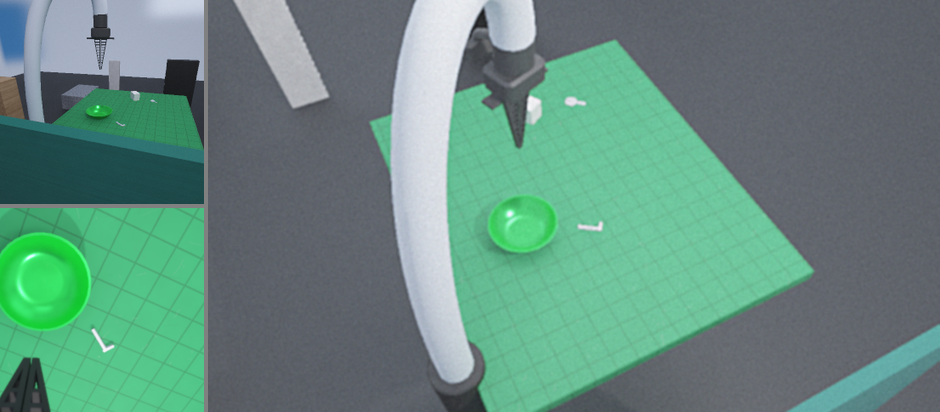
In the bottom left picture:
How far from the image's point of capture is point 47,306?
35.6cm

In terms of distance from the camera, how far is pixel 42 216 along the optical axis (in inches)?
12.82

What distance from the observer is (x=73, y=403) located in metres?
0.419

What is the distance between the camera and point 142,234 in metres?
0.351

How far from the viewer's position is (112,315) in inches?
14.96

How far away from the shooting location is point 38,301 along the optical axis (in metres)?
0.354

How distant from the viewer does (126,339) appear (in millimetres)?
395

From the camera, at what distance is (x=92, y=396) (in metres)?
0.419
